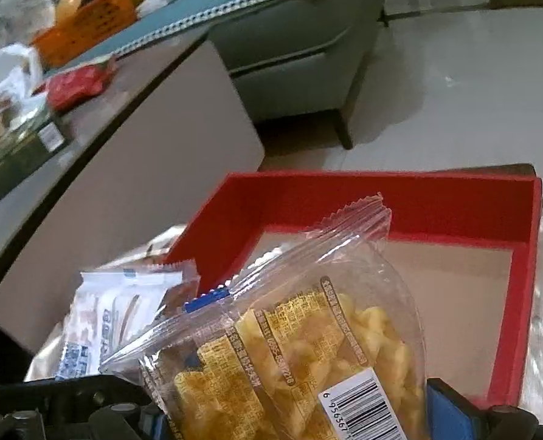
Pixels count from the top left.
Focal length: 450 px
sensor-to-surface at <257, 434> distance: 103 millimeters
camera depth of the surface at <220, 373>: 110 millimeters
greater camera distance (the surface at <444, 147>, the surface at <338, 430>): The surface at <444, 147>
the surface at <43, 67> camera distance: 1114 millimeters
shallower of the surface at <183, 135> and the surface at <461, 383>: The surface at <461, 383>
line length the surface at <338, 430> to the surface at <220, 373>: 33 millimeters
